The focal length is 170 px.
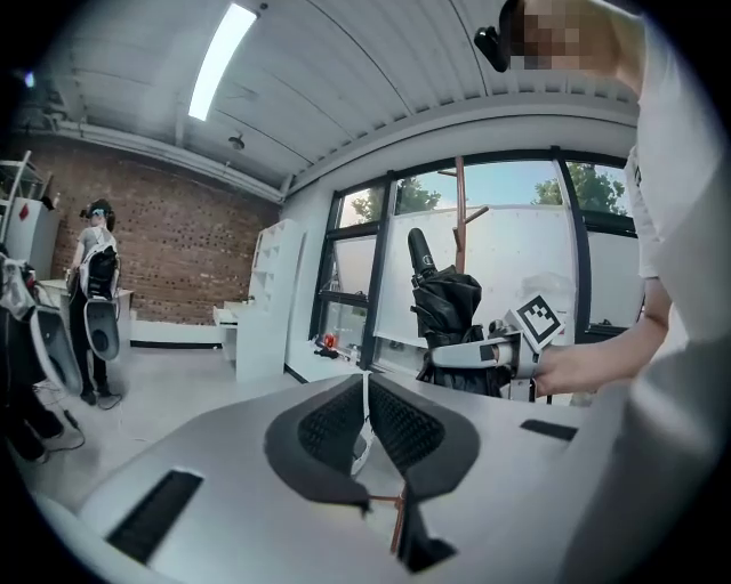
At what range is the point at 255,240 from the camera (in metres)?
2.45

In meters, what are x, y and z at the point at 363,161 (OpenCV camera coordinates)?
(-0.031, -1.461, 1.668)

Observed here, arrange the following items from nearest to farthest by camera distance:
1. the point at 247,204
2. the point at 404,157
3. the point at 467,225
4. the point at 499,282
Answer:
the point at 499,282 < the point at 467,225 < the point at 404,157 < the point at 247,204

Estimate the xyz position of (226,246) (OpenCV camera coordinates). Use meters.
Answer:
(-2.089, -0.662, 2.123)

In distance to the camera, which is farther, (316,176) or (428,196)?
(316,176)

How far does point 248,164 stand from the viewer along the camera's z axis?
6.511 ft

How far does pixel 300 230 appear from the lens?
1.97m

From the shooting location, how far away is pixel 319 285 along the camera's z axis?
7.210 ft

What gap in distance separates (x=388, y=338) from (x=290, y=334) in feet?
3.96

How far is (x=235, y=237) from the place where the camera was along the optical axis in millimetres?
2212

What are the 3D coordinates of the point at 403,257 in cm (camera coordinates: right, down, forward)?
(36.0, -32.9, 163.0)

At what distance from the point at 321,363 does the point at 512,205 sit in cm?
226.1

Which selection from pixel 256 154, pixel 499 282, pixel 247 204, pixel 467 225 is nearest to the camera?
pixel 499 282

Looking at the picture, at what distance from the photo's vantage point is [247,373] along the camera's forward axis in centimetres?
156.5

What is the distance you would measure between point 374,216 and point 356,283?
0.82 metres

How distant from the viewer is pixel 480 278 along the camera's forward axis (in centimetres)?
119.3

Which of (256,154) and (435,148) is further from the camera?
(256,154)

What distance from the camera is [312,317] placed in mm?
2186

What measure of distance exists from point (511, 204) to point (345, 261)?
183.7cm

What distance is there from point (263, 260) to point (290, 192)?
1.26 metres

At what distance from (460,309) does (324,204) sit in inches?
95.02

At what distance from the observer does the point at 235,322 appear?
1541 mm
